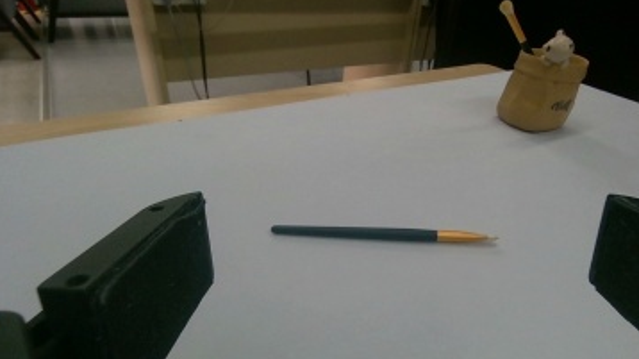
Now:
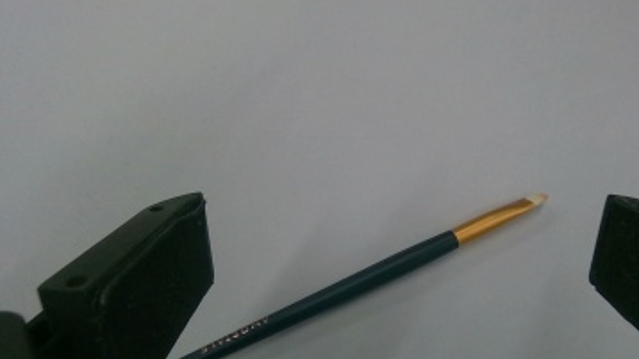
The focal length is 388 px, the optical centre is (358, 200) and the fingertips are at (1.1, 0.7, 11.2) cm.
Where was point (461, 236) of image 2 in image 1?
[439, 235]
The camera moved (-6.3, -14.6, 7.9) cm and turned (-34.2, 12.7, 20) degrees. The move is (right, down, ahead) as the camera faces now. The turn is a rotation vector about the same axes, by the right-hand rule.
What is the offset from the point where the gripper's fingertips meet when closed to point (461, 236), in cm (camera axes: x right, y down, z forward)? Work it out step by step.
Match in image 1: (439, 235)
Lens distortion: small
Corrected for the turn = (439, 235) rotated by (34.2, -12.7, -20) degrees = (319, -29)
Parallax in y = -29 - 236 = -265 px
Pixels from centre = -29 - 200 = -229 px
Depth = (focal length * move down - pixels from centre * move ahead) / parallax = (388 * (-14.6) - (-229) * 7.9) / (-265) = (-5664.8 - (-1809.1)) / (-265) = -3855.7 / (-265) = 14.5 cm
Right of the camera = (x - centre x) * depth / focal length = (461 - 358) * 14.5 / 388 = 3.8 cm
Down from the camera = (y - centre y) * depth / focal length = (236 - 200) * 14.5 / 388 = 1.3 cm
From the fingertips = (right, down, depth) - fingertips = (3.8, 1.3, 14.5) - (1.1, 0.7, 11.2) = (2.7, 0.6, 3.3) cm
Between the fingers? no
